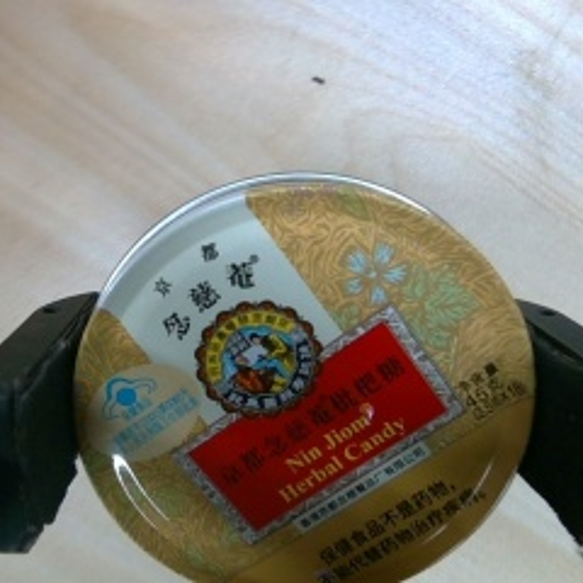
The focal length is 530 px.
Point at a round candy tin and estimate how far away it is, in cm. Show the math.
Position in the image: (304, 370)
Edge pixels: (76, 377), (533, 377)
Span in the image = 533 - 76 = 457 px
True span ≈ 6.6 cm
Depth = focal length × true span / span in the image = 530 × 6.6 / 457 = 7.7 cm
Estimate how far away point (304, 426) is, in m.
0.075
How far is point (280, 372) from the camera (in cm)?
7.3
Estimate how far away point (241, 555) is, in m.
0.080
